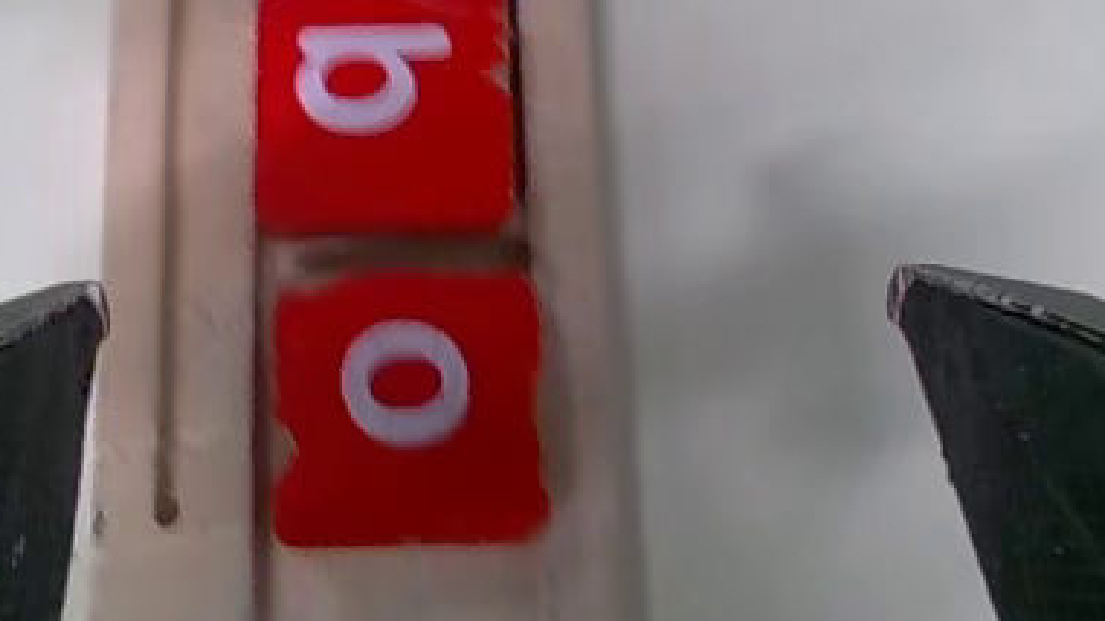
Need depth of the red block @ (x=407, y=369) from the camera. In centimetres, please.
The distance from the camera to the red block @ (x=407, y=369) is 13.2 cm.
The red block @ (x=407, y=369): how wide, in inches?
The red block @ (x=407, y=369) is approximately 1.2 in in width.
